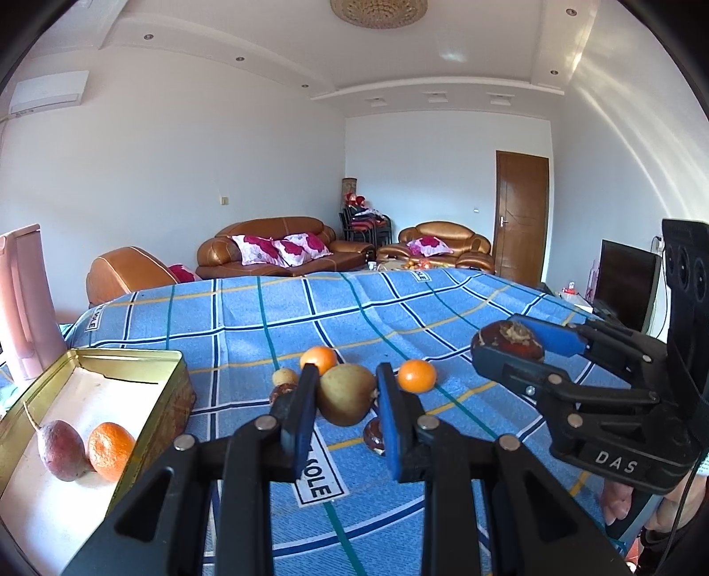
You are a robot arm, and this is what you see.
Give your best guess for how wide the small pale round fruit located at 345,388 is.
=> Roughly 2.2 cm.
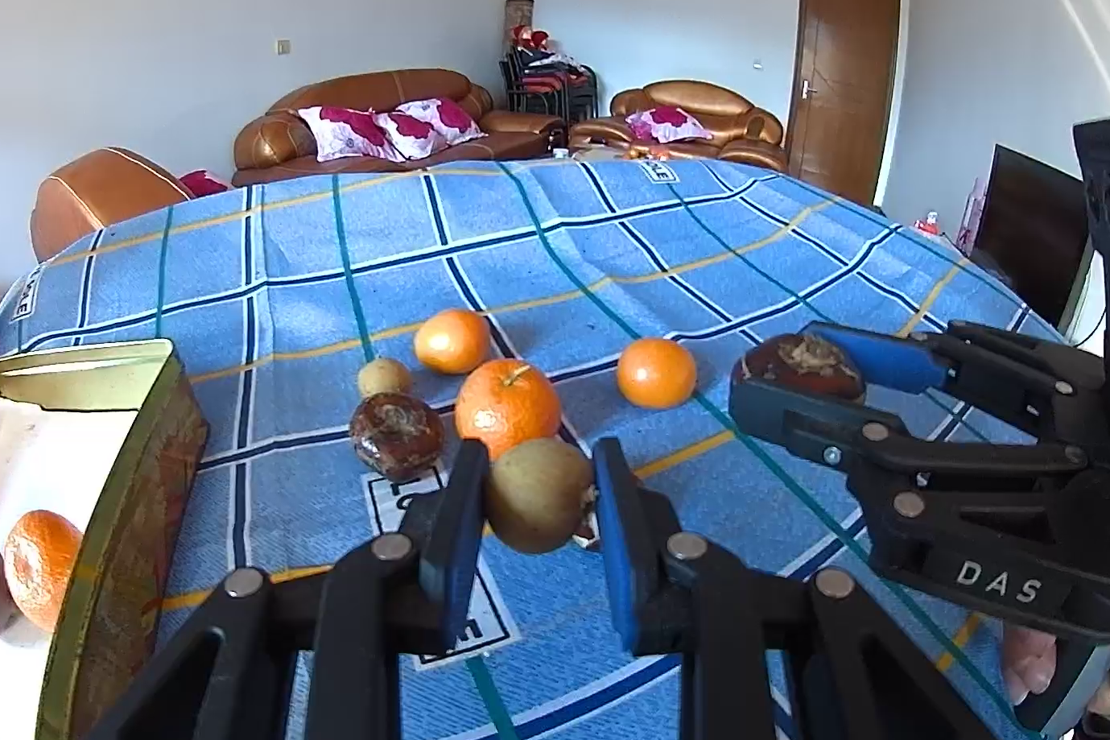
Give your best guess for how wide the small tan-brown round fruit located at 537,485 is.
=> Roughly 2.2 cm.
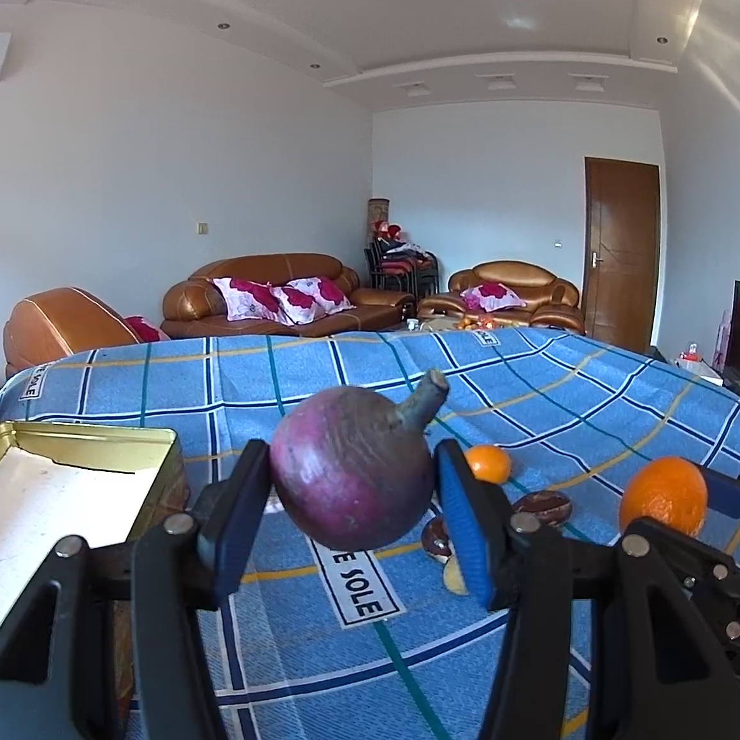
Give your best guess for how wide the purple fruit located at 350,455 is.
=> Roughly 4.4 cm.
